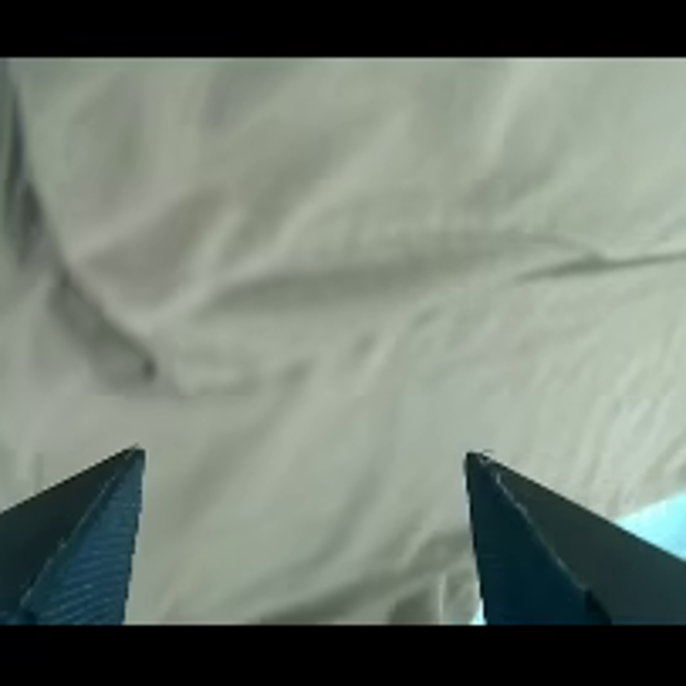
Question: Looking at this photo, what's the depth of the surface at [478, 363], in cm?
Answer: Maybe 33.7 centimetres.

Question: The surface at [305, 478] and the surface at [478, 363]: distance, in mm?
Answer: 87 millimetres or so.

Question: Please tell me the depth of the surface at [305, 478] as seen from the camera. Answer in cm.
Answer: The surface at [305, 478] sits about 30.8 centimetres away.

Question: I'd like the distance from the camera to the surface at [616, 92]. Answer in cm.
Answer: Depth: 30.6 centimetres.

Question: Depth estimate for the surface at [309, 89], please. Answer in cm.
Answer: It's about 22.7 centimetres away.

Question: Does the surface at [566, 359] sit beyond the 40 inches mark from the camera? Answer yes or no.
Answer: No.

